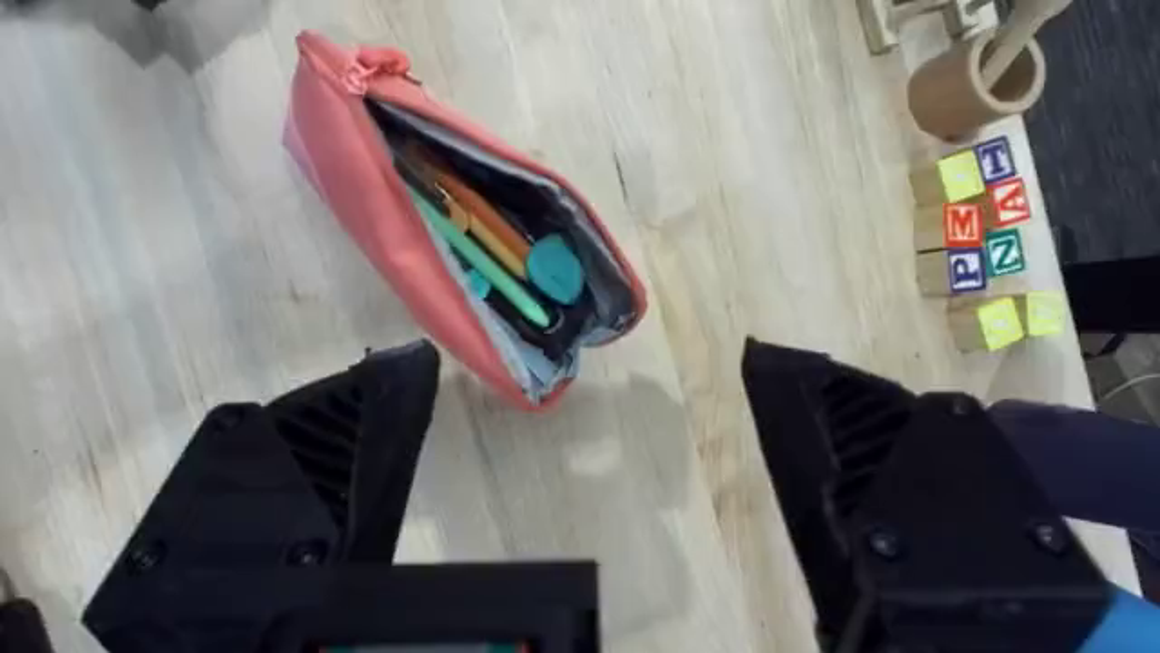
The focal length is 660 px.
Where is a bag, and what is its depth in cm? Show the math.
Location: (345, 164)
Endpoints: (298, 58), (588, 348)
Apparent size = √((588 − 298)² + (348 − 58)²) = 410 px
True size ≈ 21.0 cm
Distance = focal length × true size ÷ apparent size = 660 × 21.0 ÷ 410 = 33.8 cm
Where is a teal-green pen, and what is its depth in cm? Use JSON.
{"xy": [493, 274], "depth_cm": 37.3}
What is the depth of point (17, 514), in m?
0.355
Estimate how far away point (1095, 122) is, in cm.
157.3
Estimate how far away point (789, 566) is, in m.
0.449
